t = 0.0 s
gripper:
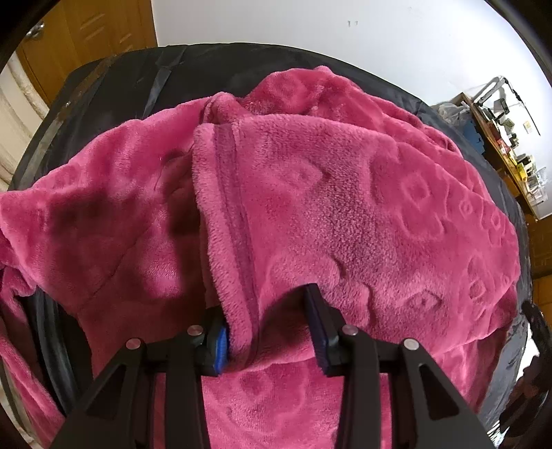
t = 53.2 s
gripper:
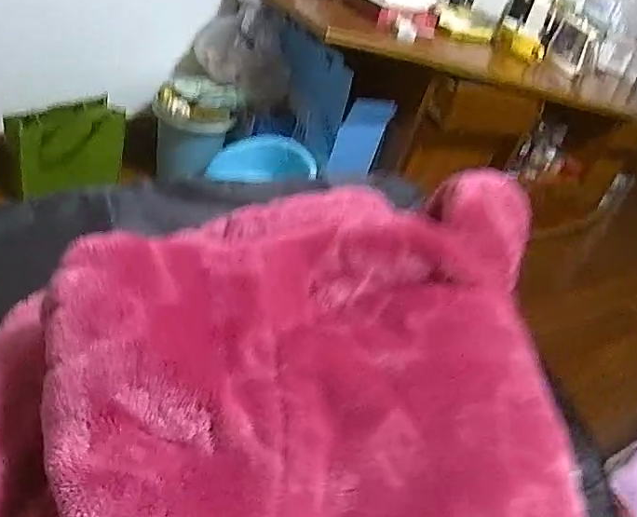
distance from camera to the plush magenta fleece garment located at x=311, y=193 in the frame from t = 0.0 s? Roughly 4.0 inches.
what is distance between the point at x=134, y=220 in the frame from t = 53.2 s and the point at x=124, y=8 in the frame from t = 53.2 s Roughly 46.9 inches in a straight line.
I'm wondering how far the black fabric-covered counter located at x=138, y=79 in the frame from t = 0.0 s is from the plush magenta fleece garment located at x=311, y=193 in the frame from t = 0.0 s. Around 9.5 inches.
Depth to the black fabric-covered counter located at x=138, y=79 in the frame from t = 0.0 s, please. About 6.2 inches.
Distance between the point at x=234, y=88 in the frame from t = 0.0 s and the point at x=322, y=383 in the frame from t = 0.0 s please I get 9.8 inches.
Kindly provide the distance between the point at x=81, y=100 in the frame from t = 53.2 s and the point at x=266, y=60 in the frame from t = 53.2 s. Just about 20.7 inches.
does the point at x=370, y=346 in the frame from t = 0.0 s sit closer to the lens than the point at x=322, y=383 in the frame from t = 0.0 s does yep
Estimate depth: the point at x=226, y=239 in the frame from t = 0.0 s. Looks like 3.5 inches.
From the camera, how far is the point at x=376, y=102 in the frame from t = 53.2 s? It's about 58.5 inches away.
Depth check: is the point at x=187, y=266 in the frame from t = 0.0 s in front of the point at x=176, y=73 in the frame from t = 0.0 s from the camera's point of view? yep
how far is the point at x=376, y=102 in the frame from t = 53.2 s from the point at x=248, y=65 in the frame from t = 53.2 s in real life My estimate is 13.8 inches.
